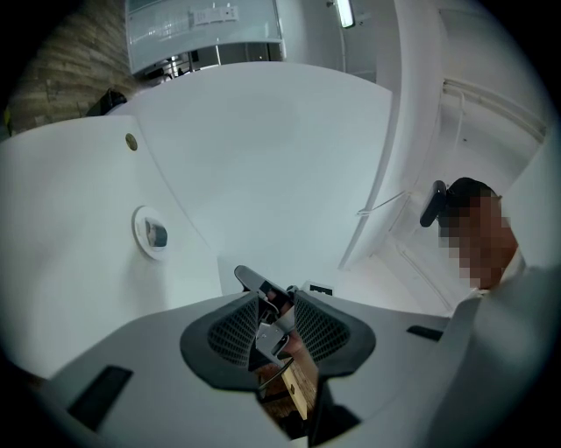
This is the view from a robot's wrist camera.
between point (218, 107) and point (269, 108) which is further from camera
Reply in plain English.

Of point (218, 107) and point (269, 108), the more remote from the camera is point (269, 108).

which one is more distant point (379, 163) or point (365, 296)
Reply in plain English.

Of point (379, 163) and point (365, 296), the more distant from the viewpoint is point (365, 296).

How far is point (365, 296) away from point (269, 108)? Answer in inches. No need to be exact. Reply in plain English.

The direct distance between point (365, 296) and point (269, 108) works out to 117 inches.

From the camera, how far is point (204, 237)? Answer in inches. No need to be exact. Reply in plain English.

The distance between the lens and point (204, 237) is 27 inches.

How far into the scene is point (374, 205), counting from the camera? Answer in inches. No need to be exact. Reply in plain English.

Point (374, 205) appears at a camera distance of 50 inches.

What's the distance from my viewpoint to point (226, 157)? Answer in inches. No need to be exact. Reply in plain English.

Point (226, 157) lies at roughly 19 inches from the camera.

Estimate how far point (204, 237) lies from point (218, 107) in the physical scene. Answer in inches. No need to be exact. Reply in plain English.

The segment joining point (218, 107) and point (204, 237) has a length of 25 inches.

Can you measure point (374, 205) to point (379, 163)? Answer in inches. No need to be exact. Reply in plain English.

The Euclidean distance from point (374, 205) to point (379, 163) measures 20 inches.

